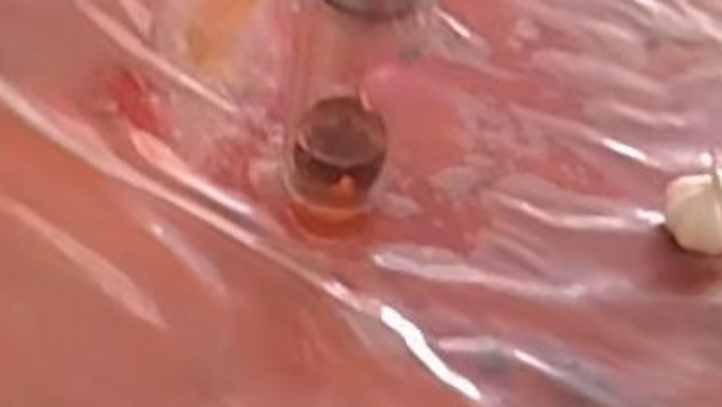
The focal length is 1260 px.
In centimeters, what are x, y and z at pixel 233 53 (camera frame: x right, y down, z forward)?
(-7.7, -9.1, 75.7)

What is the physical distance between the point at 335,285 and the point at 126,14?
0.22m

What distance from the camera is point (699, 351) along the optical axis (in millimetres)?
687

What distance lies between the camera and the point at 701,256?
0.71 metres

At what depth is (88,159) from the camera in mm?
695

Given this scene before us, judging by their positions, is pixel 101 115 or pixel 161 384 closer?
pixel 161 384

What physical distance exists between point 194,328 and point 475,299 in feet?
0.51

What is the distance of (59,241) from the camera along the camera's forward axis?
660 millimetres

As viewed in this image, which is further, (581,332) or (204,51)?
(204,51)

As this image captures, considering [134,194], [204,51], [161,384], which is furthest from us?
[204,51]

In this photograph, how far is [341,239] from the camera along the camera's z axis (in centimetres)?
70.3

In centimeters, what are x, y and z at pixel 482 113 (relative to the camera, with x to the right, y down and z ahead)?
(7.3, -5.4, 76.1)

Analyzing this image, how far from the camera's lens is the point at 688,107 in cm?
77.0

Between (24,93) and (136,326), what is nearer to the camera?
(136,326)

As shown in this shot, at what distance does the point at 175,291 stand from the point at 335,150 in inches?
4.76

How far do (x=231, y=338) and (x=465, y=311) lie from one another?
0.431 feet

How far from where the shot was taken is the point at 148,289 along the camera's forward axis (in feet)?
2.13

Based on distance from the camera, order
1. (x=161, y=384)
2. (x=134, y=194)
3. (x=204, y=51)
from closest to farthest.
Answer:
(x=161, y=384), (x=134, y=194), (x=204, y=51)

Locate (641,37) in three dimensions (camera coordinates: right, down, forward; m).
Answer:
(0.177, -0.105, 0.807)

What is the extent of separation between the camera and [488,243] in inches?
27.78

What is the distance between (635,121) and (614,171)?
46 millimetres

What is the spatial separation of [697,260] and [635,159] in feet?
0.23

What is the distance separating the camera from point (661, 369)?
2.221ft
